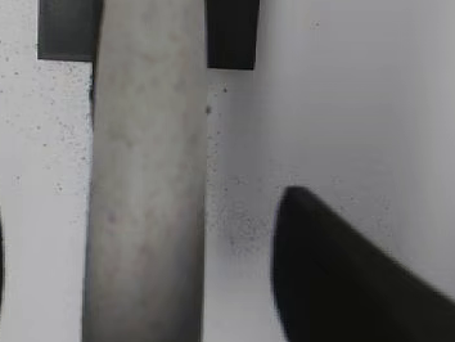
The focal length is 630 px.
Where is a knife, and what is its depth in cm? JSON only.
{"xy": [145, 148], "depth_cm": 8.8}
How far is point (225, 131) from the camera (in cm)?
23.5
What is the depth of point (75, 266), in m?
0.246
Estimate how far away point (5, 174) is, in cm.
23.9
